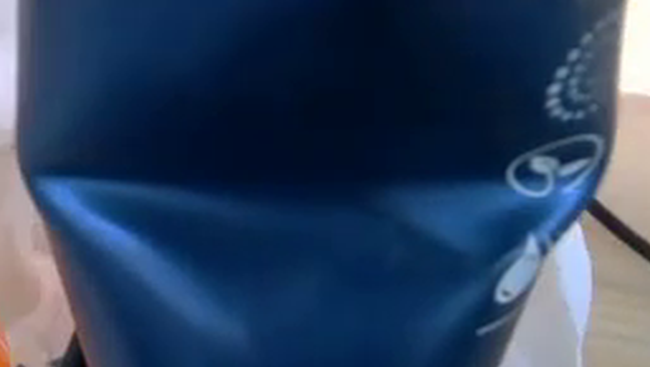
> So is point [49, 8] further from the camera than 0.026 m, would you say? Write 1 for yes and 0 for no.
1
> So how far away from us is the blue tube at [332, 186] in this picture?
About 0.048 m from the camera.
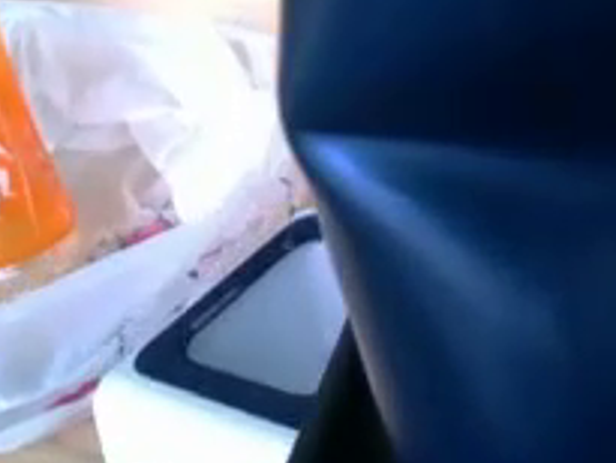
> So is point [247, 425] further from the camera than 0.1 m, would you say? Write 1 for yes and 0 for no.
1
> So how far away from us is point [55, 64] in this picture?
About 0.594 m from the camera.
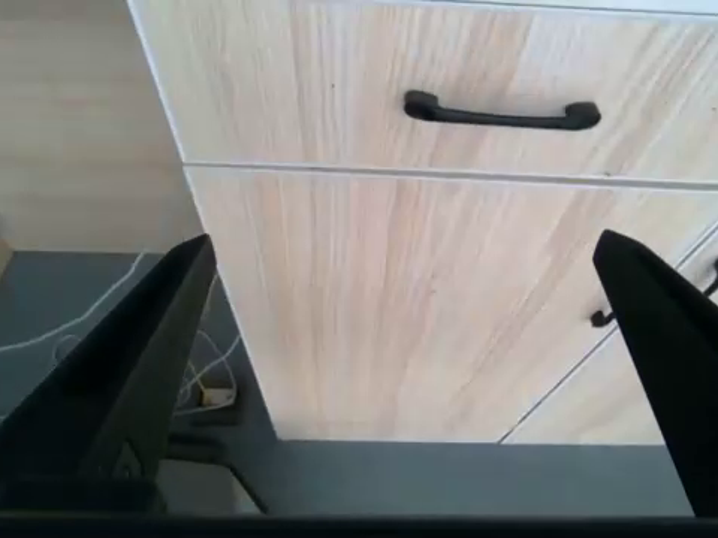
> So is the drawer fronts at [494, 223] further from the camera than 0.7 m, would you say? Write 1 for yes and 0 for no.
0
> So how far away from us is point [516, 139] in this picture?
About 0.363 m from the camera.
